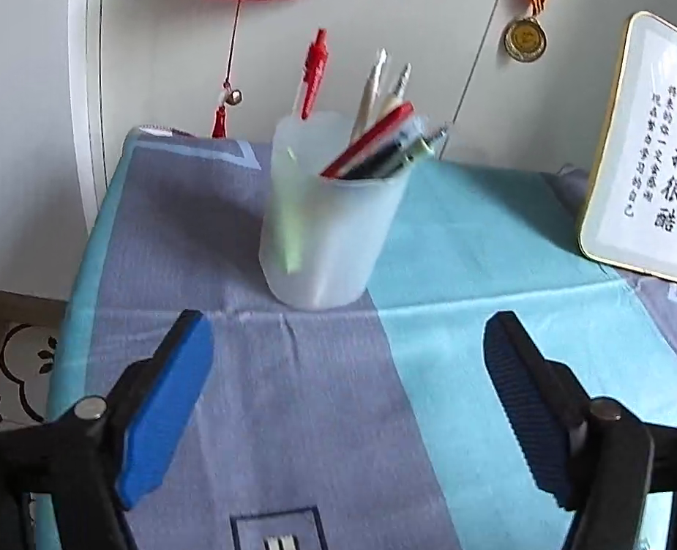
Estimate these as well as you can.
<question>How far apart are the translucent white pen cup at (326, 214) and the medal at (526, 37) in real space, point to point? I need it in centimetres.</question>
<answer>Around 50.9 cm</answer>
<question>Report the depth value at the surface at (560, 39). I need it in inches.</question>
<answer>Around 21.6 in</answer>
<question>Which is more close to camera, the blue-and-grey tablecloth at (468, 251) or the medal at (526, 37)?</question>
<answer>The blue-and-grey tablecloth</answer>
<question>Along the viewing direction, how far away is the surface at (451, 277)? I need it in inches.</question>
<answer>Around 12.4 in</answer>
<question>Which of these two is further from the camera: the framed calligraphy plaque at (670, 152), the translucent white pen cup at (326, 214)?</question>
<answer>The framed calligraphy plaque</answer>
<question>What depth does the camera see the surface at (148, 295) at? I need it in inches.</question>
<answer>Around 9.5 in</answer>
